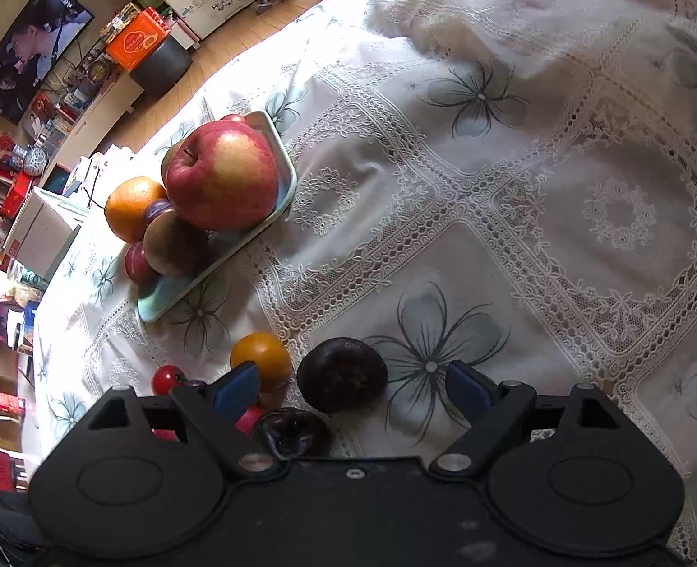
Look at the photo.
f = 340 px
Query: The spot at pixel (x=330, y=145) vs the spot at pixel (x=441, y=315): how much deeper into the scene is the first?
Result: 4.8 centimeters
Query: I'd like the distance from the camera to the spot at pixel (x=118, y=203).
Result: 24.9 centimeters
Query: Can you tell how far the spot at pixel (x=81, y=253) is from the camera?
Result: 38.4 centimeters
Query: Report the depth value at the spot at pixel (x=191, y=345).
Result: 24.3 centimeters
